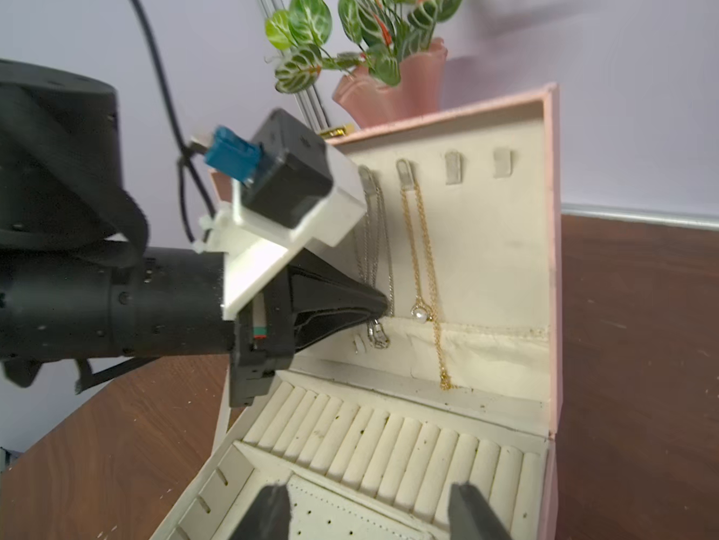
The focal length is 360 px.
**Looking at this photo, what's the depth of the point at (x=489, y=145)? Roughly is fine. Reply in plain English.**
The distance between the lens and the point at (x=489, y=145) is 19 centimetres.

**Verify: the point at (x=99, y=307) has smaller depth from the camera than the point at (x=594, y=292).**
Yes.

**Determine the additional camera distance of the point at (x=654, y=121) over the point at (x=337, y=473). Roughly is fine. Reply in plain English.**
The additional distance from the camera to the point at (x=654, y=121), beyond the point at (x=337, y=473), is 14 centimetres.

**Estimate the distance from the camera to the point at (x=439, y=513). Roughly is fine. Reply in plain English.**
Relative to the camera, the point at (x=439, y=513) sits at a depth of 20 centimetres.

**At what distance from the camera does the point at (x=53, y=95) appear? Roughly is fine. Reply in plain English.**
The camera sees the point at (x=53, y=95) at a depth of 14 centimetres.

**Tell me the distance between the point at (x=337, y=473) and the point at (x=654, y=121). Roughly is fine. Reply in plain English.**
The estimated distance from the point at (x=654, y=121) to the point at (x=337, y=473) is 43 centimetres.

